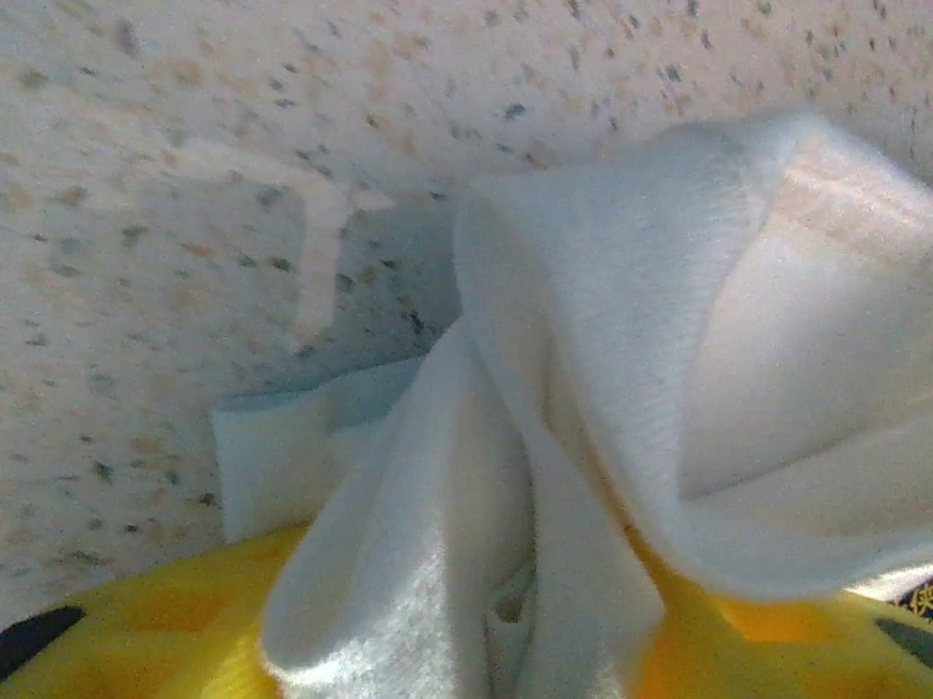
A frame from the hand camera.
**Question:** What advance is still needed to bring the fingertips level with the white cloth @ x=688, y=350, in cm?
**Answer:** ~0.6cm.

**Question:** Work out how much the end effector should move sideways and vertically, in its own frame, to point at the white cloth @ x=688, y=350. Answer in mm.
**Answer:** Right: 31mm / up: 36mm.

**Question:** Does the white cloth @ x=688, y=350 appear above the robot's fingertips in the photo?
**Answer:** Yes.

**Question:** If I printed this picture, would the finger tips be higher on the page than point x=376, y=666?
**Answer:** Yes.

